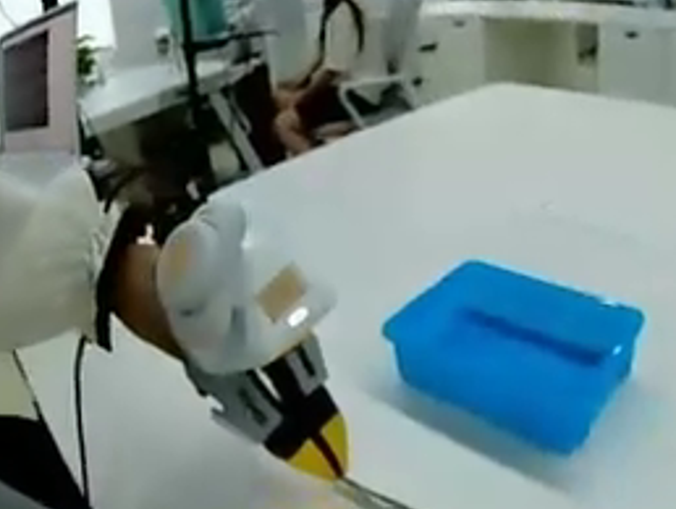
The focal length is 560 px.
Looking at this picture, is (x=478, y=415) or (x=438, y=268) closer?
(x=478, y=415)

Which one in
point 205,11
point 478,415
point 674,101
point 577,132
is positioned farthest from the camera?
point 674,101

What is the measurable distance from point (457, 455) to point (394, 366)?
0.363 ft

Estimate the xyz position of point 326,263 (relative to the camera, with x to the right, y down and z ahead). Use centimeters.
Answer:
(-1.3, 1.0, 61.9)

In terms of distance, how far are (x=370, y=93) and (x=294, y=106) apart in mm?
326

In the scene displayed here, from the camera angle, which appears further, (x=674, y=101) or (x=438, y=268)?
(x=674, y=101)

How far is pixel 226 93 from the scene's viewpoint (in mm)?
2352

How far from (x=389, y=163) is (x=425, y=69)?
9.409 feet

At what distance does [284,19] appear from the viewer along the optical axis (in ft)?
15.360

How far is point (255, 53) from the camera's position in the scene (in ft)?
7.864

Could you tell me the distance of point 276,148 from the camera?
99.01 inches

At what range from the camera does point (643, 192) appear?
2.102 feet

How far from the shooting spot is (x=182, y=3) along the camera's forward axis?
5.695 ft

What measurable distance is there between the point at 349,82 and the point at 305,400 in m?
2.064

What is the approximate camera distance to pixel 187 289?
9.41 inches

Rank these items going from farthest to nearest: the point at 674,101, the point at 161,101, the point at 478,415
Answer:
the point at 674,101, the point at 161,101, the point at 478,415

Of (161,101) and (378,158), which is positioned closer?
(378,158)

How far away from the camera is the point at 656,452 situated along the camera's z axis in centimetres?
30.8

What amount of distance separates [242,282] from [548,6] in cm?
369.1

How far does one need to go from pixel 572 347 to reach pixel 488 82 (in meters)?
3.098

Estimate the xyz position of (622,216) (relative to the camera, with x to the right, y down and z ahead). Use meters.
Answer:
(0.336, -0.047, 0.597)

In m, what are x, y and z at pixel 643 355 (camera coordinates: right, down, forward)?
(0.242, 0.084, 0.391)

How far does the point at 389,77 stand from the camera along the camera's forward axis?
7.483 feet
